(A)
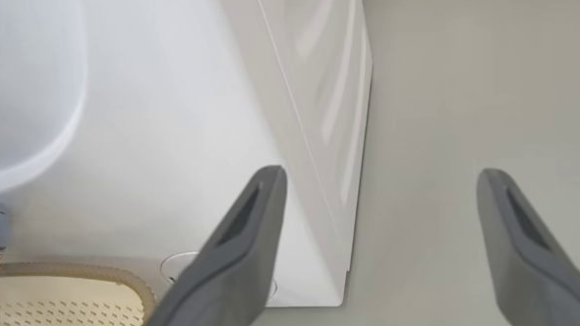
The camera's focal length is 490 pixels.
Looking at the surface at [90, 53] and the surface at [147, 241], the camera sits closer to the surface at [90, 53].
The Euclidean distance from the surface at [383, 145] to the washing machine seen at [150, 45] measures 38.4 cm.
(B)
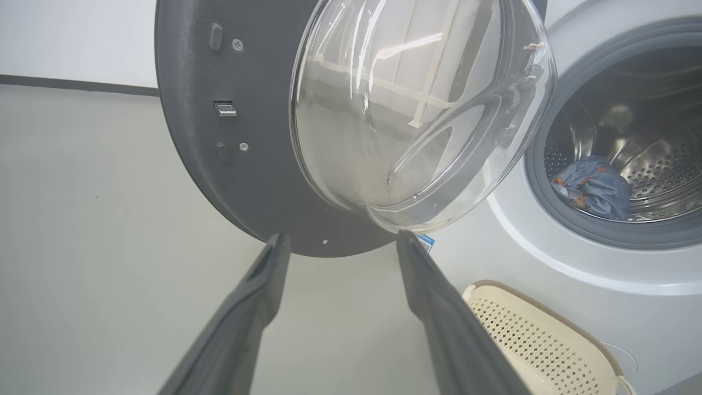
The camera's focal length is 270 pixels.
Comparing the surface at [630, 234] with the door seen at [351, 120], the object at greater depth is the surface at [630, 234].
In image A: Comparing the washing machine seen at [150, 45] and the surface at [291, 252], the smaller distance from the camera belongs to the washing machine seen at [150, 45].
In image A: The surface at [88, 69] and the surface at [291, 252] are 20.5 cm apart.
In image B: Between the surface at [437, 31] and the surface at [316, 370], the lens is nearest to the surface at [437, 31].
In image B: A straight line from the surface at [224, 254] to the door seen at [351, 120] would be 53.1 cm long.
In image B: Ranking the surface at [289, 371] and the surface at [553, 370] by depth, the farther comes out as the surface at [553, 370].
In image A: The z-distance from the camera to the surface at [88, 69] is 29.0 cm.
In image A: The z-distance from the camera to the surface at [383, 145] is 59.6 cm.
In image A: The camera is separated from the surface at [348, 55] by 53.1 cm.
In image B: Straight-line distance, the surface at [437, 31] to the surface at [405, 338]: 53.7 cm.
